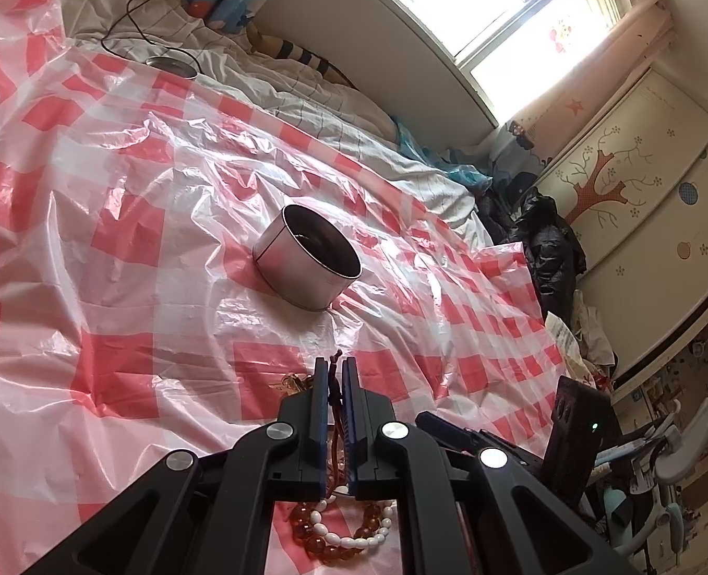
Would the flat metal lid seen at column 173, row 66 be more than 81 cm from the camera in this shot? Nope
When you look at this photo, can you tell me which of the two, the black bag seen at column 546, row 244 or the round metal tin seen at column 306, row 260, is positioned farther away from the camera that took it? The black bag
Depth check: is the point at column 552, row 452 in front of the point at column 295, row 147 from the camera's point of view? Yep
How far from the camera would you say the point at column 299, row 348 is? 24.5 cm
